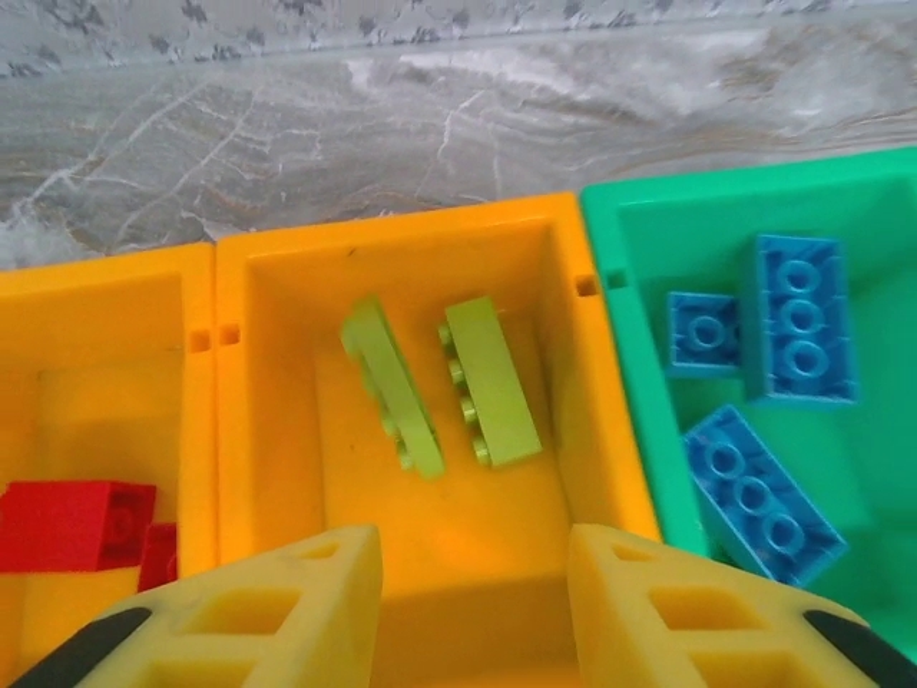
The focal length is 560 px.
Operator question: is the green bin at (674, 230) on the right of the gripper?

yes

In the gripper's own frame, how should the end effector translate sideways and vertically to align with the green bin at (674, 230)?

right by 7.1 centimeters, up by 2.3 centimeters

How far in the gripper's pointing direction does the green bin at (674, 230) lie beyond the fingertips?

13.0 centimeters

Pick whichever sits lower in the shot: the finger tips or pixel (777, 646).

pixel (777, 646)

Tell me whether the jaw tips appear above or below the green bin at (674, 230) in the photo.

below

